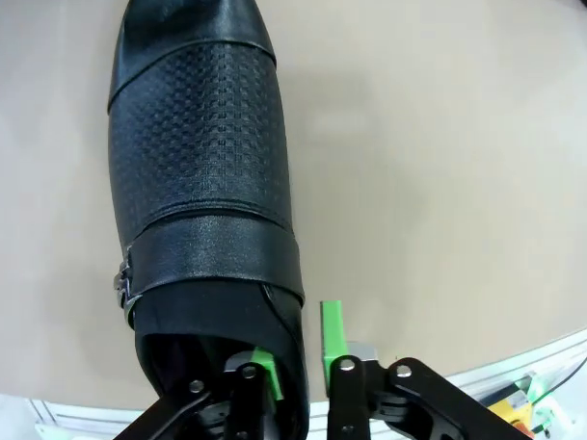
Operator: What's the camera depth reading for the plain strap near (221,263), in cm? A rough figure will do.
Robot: 11 centimetres, roughly.
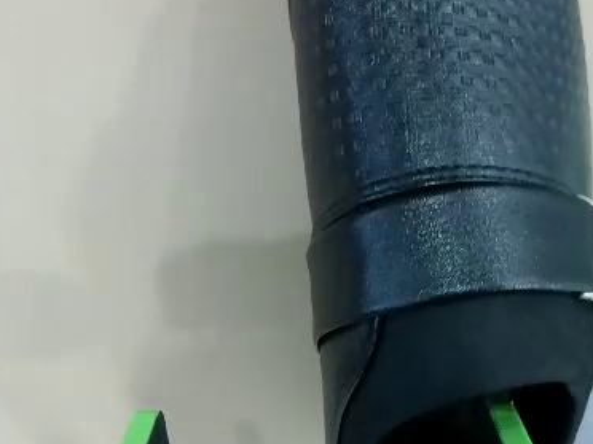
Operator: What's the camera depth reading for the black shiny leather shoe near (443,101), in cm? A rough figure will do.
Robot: 12 centimetres, roughly.
